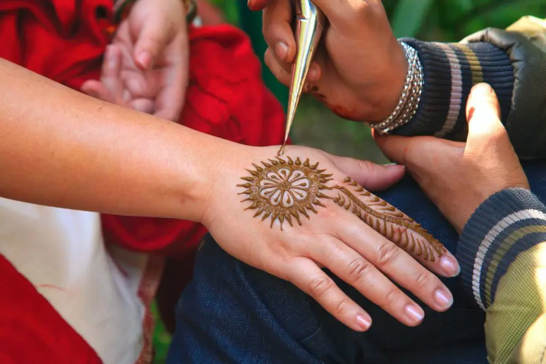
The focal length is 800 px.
The silver beaded bracelet — depth? Reply in plain English. -> Depth: 53.2 cm.
What is the depth value of the spot at (542,147)? Reply in plain English. -> Depth: 51.9 cm.
does the spot at (245,81) sit closer to the lens than the spot at (163,188) does
Write 1 for yes and 0 for no. -> 0
Looking at this photo, what's the depth of the spot at (332,92)? Reply in plain English. -> The spot at (332,92) sits about 55.0 cm away.
